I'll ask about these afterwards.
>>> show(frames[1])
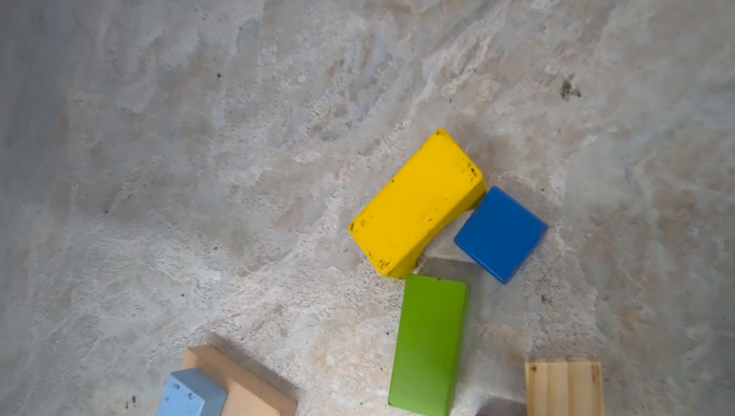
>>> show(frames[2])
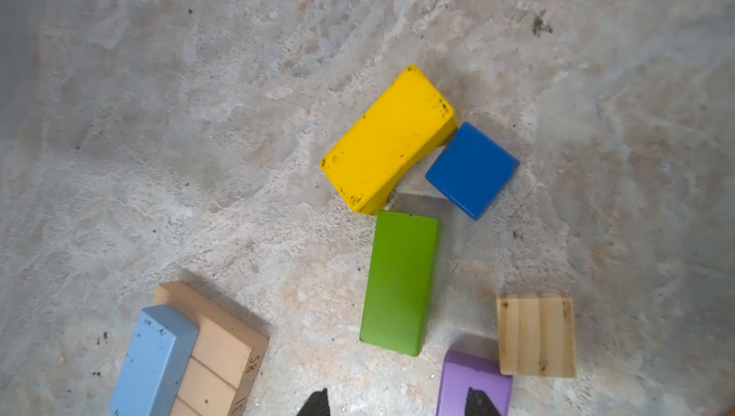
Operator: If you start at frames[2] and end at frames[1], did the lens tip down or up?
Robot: Up
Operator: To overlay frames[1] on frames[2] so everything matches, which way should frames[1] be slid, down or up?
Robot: Up
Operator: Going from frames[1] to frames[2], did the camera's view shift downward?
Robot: Yes
